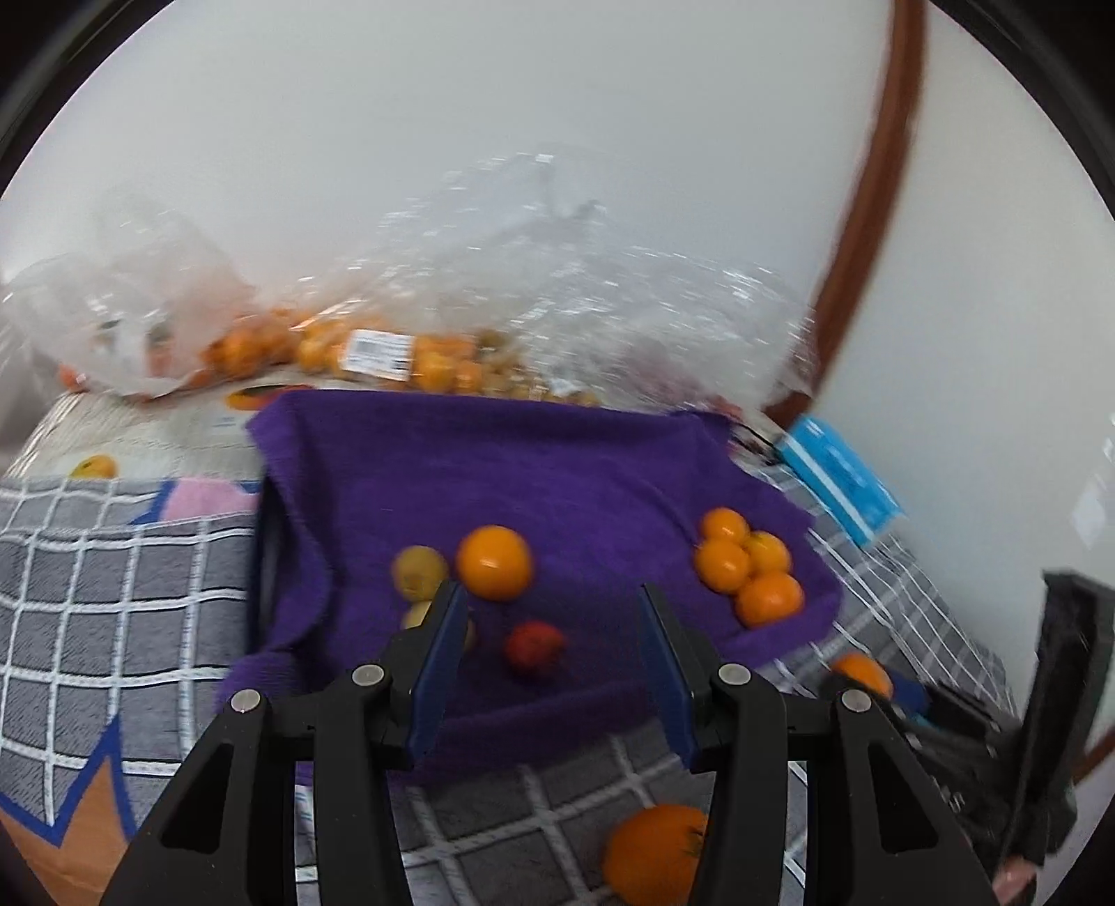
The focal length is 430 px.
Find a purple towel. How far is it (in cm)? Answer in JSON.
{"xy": [610, 495], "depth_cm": 29.7}
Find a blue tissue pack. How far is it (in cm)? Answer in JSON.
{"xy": [810, 448], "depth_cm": 40.6}
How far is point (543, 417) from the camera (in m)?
0.305
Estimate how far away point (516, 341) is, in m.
0.356
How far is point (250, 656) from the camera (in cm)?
10.3
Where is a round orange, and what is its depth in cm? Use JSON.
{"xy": [493, 558], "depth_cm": 18.3}
